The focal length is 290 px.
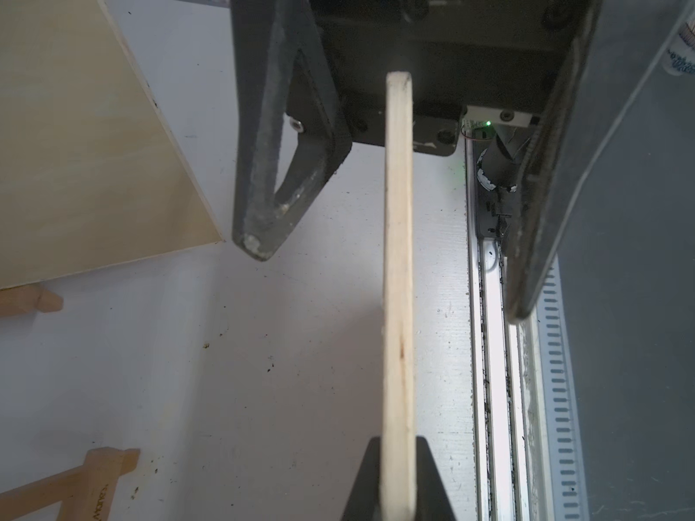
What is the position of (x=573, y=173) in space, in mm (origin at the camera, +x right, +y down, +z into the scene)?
(59, -21, 73)

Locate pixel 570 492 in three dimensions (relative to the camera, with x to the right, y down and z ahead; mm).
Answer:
(266, 259, 320)

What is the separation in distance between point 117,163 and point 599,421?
0.586m

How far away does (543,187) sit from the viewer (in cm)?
7.7

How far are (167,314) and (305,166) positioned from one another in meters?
0.328

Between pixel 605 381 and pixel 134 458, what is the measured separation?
56.9 cm

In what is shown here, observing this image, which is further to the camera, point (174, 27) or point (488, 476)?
point (174, 27)

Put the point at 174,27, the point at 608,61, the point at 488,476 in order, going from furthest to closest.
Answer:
1. the point at 174,27
2. the point at 488,476
3. the point at 608,61

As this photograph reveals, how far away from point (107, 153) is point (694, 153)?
814 mm

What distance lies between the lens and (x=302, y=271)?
0.386m

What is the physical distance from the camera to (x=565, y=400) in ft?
1.138

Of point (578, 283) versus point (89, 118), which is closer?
point (89, 118)

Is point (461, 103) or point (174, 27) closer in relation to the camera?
point (461, 103)

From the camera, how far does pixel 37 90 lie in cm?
21.7

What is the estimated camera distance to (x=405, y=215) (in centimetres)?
8.2

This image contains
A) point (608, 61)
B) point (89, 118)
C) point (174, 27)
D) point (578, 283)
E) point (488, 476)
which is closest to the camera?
point (608, 61)

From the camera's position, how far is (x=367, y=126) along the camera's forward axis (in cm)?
14.0

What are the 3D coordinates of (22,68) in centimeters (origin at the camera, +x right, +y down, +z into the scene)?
(-20.7, -11.5, 20.6)

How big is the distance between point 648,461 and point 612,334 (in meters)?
0.147

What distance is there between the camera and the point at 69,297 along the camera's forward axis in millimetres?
372

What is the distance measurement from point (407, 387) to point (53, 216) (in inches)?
14.54

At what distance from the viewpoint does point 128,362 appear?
1.158 feet

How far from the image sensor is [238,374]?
0.351 meters
